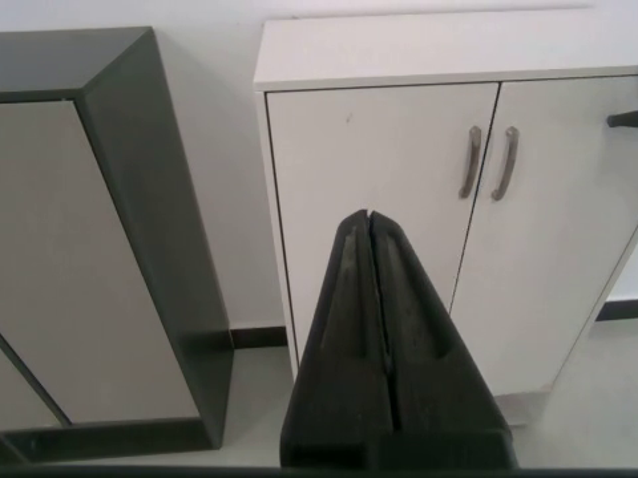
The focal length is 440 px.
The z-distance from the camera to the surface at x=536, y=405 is 845 millimetres.
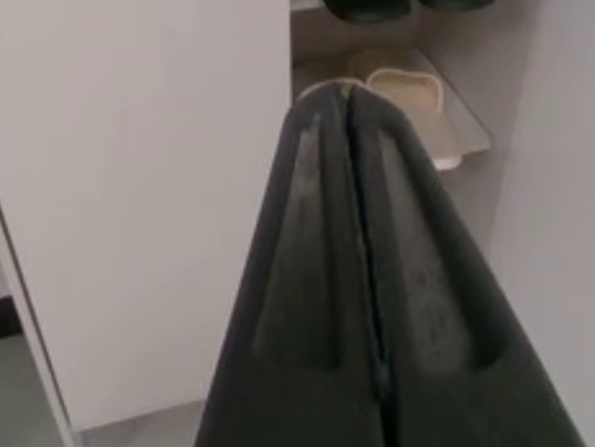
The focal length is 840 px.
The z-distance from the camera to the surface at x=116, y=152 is 642 millimetres.
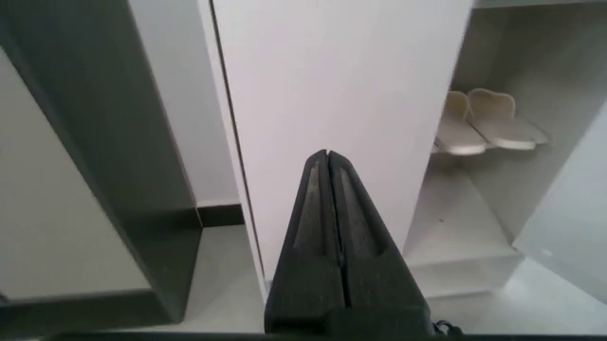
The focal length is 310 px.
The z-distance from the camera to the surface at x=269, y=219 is 439 millimetres.
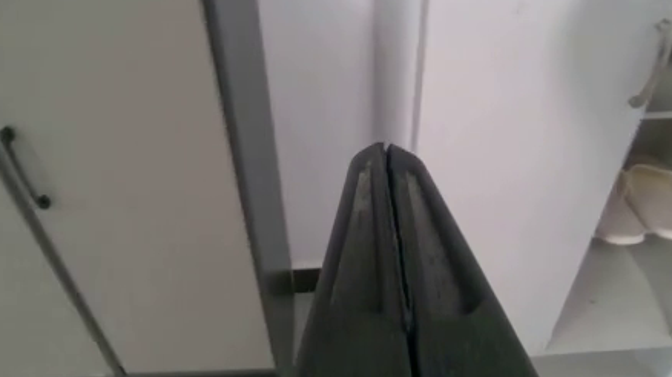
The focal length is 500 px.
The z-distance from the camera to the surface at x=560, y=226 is 608 millimetres.
